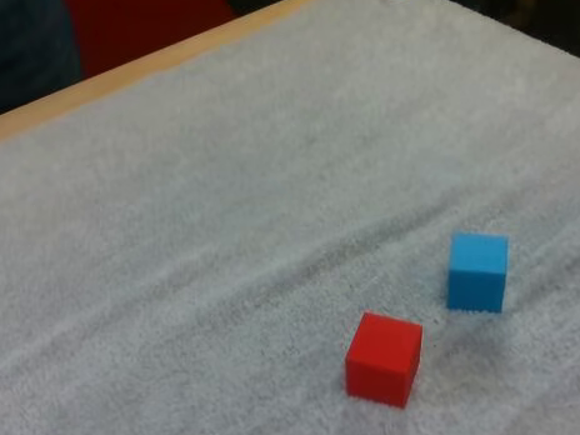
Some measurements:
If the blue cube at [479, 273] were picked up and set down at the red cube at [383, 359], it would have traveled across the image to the left.
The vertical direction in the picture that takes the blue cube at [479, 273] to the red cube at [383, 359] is down.
